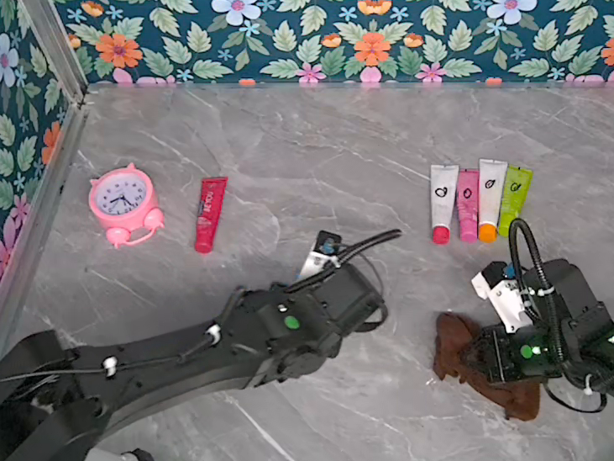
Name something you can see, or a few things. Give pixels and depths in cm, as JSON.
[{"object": "magenta toothpaste tube", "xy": [213, 191], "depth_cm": 105.5}, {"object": "pink toothpaste tube", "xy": [467, 189], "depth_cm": 105.0}, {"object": "pink alarm clock", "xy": [123, 199], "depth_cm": 102.2}, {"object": "white toothpaste tube orange cap", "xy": [491, 174], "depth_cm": 107.3}]
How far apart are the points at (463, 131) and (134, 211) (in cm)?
60.1
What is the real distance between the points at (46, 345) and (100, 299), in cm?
52.5
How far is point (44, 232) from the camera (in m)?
1.037
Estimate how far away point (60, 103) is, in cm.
122.3
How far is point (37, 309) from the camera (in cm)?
93.0
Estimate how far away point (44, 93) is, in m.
1.166
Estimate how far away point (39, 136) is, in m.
1.134
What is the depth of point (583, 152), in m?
1.126
